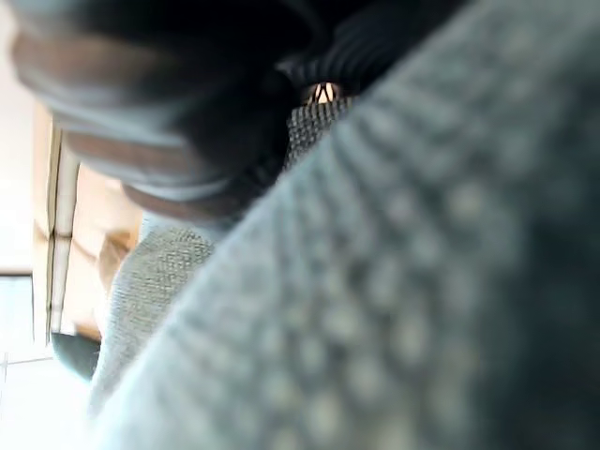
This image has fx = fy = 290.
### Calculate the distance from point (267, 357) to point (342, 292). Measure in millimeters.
Measured in 3D, the distance from point (267, 357) to point (342, 292) is 23 millimeters.

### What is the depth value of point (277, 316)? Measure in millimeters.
The image puts point (277, 316) at a depth of 73 millimeters.

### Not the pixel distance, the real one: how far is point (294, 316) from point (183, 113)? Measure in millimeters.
distance from point (294, 316) to point (183, 113) is roughly 53 millimeters

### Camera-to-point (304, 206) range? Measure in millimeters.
Point (304, 206) sits 82 millimeters from the camera.

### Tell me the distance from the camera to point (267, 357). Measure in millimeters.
Point (267, 357) appears at a camera distance of 69 millimeters.

